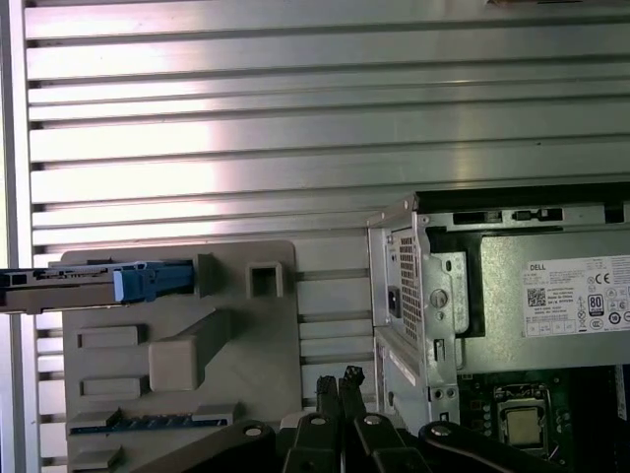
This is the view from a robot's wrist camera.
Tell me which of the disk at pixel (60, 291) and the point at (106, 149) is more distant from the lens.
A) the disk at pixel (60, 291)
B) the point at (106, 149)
B) the point at (106, 149)
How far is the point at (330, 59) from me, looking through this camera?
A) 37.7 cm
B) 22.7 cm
A) 37.7 cm
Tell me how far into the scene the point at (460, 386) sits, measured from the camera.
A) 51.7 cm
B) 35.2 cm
B) 35.2 cm
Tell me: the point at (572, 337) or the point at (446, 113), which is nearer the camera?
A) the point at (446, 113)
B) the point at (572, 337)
B) the point at (572, 337)
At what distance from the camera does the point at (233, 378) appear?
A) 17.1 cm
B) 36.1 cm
B) 36.1 cm
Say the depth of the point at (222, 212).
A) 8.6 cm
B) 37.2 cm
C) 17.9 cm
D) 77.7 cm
B) 37.2 cm
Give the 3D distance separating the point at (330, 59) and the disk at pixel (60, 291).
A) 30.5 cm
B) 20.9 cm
A) 30.5 cm
